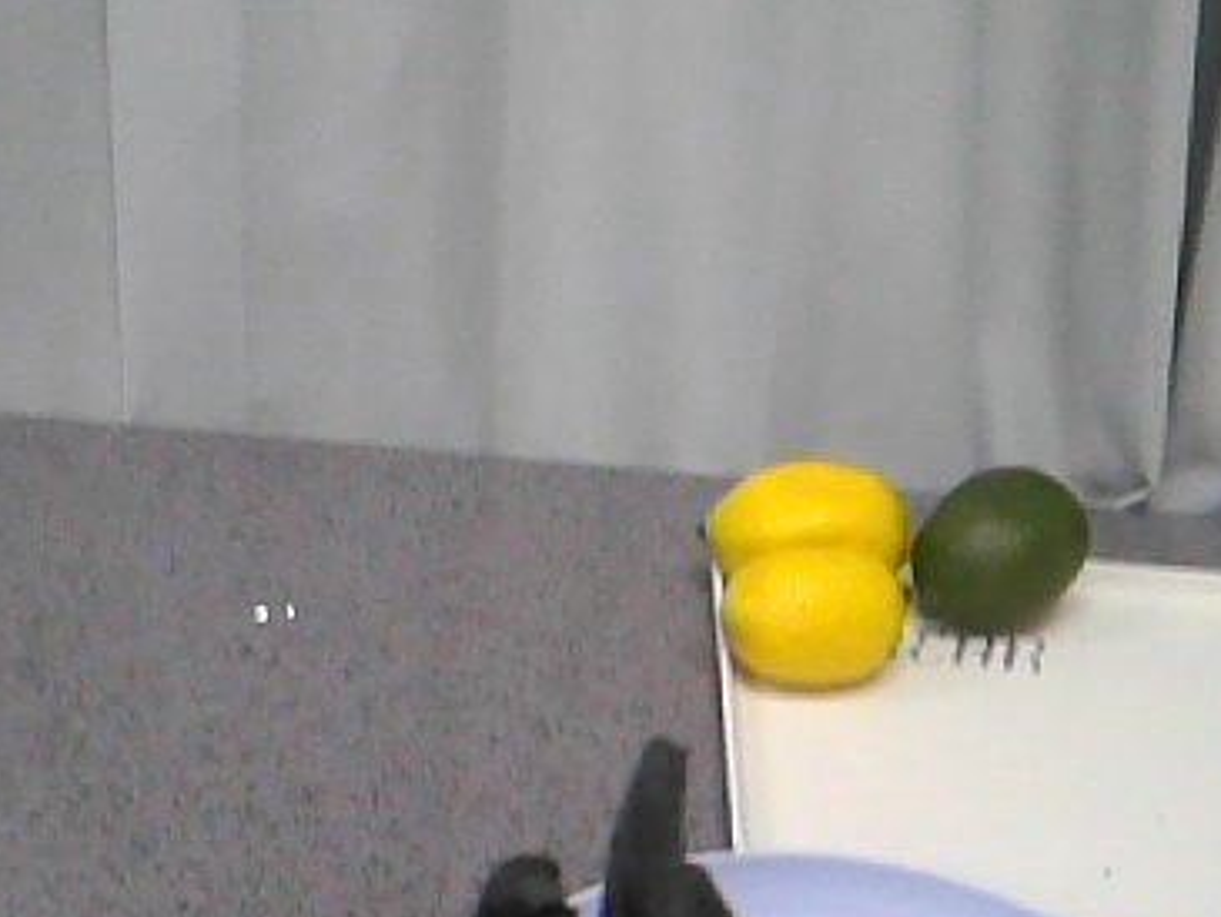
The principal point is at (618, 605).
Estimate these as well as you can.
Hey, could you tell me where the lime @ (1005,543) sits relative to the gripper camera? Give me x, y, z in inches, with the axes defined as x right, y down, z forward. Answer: [6.3, -1.0, 26.8]
